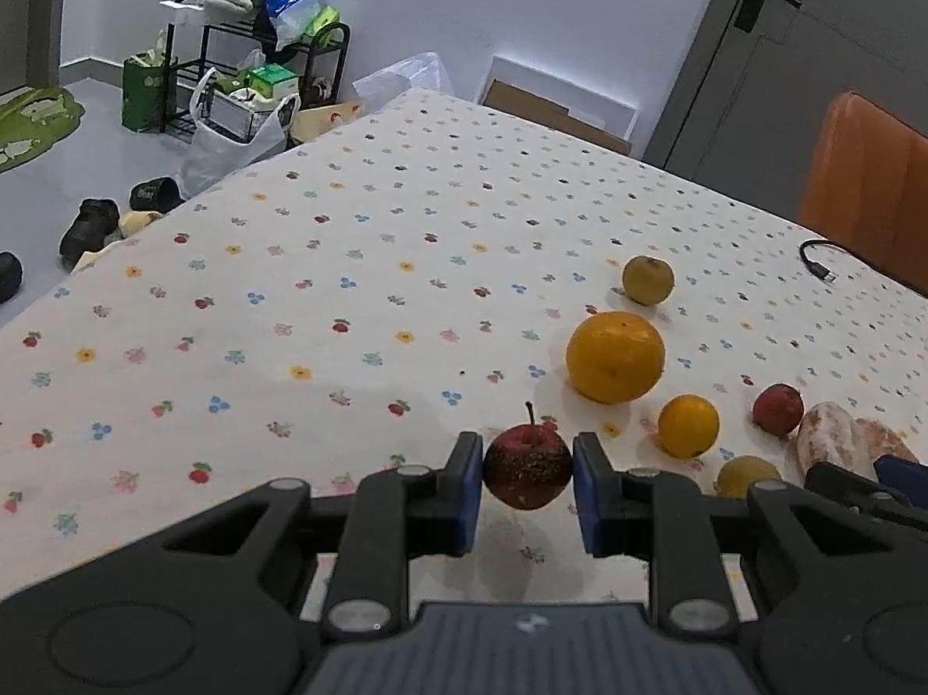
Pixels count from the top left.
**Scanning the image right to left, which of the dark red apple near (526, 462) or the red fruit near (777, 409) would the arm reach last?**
the dark red apple

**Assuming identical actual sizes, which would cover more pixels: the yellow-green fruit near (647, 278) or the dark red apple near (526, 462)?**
the dark red apple

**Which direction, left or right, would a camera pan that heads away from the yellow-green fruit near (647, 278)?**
left

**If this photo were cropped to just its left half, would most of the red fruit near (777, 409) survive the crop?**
no

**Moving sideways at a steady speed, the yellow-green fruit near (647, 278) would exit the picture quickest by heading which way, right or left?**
right

